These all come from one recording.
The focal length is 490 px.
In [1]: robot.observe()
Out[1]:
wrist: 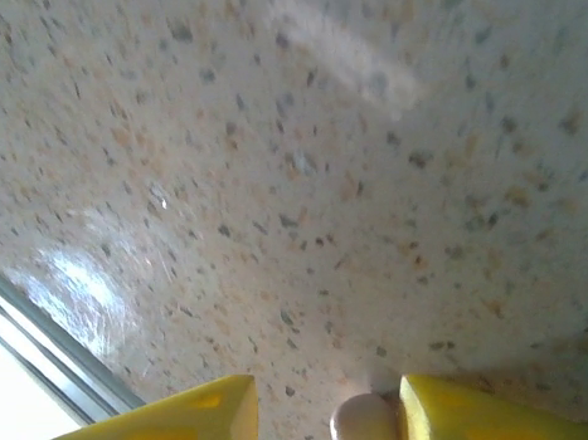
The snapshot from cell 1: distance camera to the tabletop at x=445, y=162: 0.069m
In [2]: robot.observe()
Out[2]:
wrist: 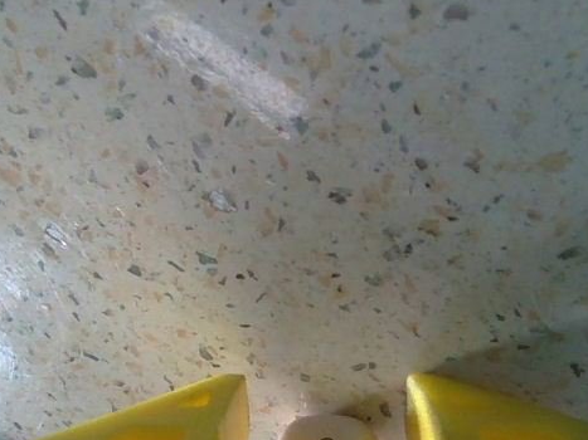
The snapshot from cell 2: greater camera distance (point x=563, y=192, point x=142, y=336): point x=142, y=336
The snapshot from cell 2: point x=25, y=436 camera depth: 0.156m
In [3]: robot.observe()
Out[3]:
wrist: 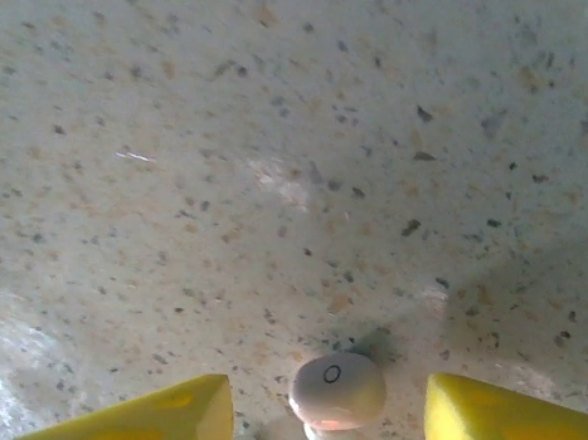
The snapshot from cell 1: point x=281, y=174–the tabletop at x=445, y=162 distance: 0.030m
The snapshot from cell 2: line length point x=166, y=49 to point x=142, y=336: 0.064m
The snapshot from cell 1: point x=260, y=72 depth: 0.079m
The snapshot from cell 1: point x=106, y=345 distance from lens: 0.168m
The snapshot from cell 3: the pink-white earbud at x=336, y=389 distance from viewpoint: 0.103m
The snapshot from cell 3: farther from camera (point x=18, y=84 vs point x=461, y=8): point x=18, y=84
